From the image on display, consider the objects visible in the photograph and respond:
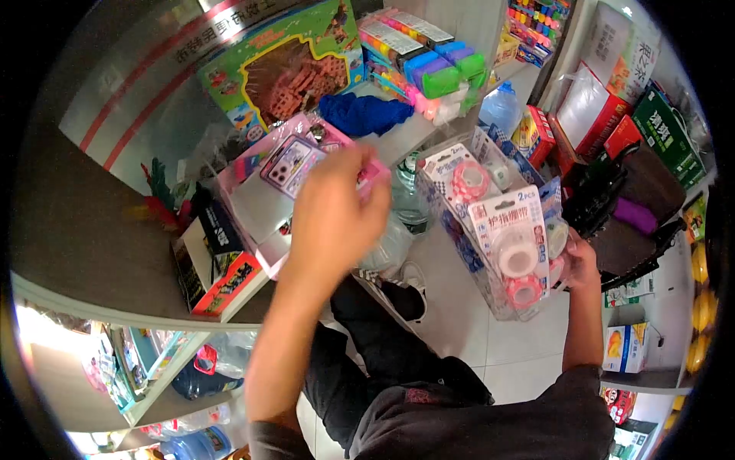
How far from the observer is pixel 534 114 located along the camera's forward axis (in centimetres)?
83.9

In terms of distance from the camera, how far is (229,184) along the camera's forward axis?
0.39 metres

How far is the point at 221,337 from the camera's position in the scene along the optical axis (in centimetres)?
67.0

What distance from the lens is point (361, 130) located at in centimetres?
39.8

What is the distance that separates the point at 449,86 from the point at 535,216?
225 mm

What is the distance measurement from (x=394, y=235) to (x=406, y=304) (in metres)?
0.33

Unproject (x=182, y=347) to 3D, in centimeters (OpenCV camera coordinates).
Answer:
(-35.1, 20.9, 30.8)

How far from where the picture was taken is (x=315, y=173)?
0.658 feet

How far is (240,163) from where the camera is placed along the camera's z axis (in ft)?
1.26

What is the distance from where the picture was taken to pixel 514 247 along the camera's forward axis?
22.1 centimetres

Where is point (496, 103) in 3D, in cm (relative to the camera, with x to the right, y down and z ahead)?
(62.4, -64.5, 86.5)

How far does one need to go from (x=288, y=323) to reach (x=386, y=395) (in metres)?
0.37

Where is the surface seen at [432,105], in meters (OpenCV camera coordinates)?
(0.122, -0.244, 0.375)

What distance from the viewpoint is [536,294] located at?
0.23 m

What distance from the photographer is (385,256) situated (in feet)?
2.37
